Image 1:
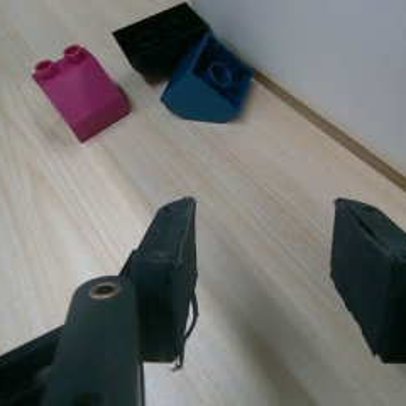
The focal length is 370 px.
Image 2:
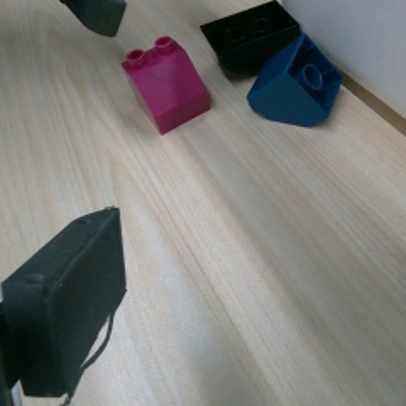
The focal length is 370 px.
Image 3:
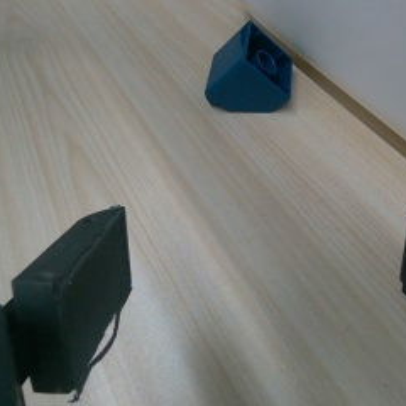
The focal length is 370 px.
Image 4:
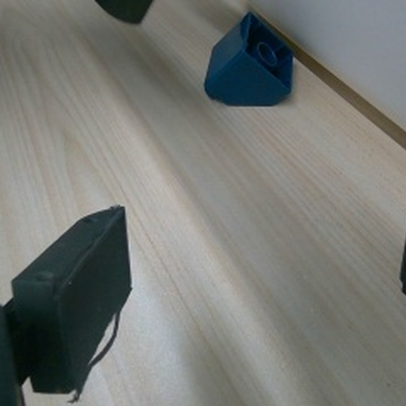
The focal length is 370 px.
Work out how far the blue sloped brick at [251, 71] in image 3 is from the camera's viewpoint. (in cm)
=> About 17.2 centimeters
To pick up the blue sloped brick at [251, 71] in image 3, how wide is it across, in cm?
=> About 4.4 centimeters
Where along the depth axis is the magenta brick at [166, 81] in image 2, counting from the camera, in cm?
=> About 18.7 centimeters
